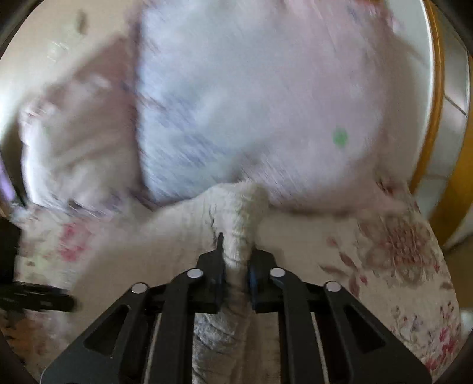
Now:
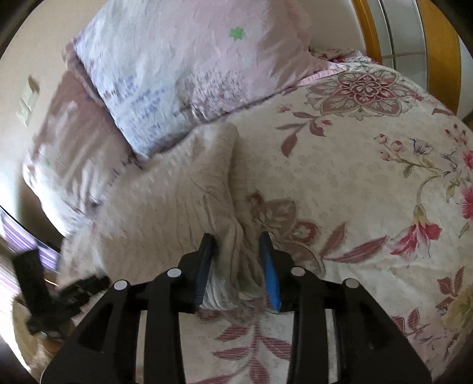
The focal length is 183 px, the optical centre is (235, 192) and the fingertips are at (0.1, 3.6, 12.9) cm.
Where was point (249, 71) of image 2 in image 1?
[324, 183]
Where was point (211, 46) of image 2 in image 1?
[307, 134]
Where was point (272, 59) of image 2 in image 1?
[349, 180]
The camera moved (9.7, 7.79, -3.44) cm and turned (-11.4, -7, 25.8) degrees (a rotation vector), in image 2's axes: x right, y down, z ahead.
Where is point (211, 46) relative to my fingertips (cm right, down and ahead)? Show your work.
Match in image 1: (307, 134)
Lens distortion: too large to triangulate
Depth by eye ≈ 20.2 cm
Right of the camera ≈ -3.5 cm
Down from the camera ≈ -21.4 cm
From the fingertips = (right, down, depth) − fingertips = (-3.5, -21.4, 20.2) − (0.1, 3.6, 12.9) = (-3.6, -25.0, 7.3) cm
Is that point where the fingertips would close? no
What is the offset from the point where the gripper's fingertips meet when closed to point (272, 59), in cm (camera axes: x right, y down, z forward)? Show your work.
Match in image 1: (349, 180)
Lens distortion: too large to triangulate
Depth by eye ≈ 22.1 cm
Right of the camera ≈ 5.5 cm
Down from the camera ≈ -20.4 cm
From the fingertips = (right, down, depth) − fingertips = (5.5, -20.4, 22.1) − (0.1, 3.6, 12.9) = (5.4, -24.0, 9.2) cm
Is that point where the fingertips would close? no
